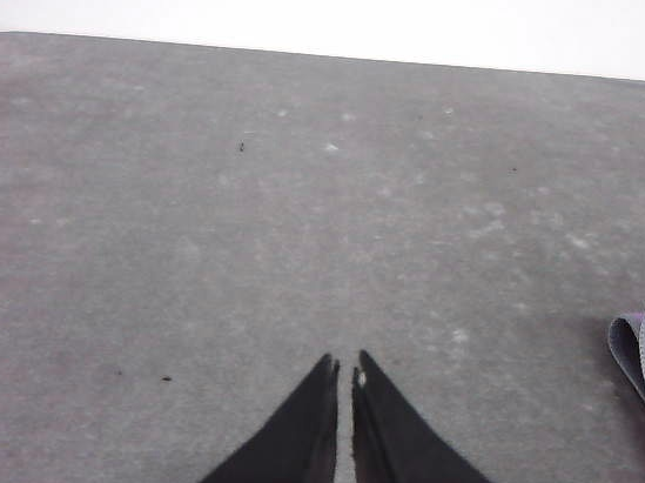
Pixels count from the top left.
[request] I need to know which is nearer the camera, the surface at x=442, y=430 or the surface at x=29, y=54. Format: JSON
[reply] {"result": "surface at x=442, y=430"}
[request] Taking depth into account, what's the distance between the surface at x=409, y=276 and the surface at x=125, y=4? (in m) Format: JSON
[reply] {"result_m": 0.555}
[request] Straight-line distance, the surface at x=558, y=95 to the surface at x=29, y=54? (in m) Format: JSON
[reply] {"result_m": 0.613}
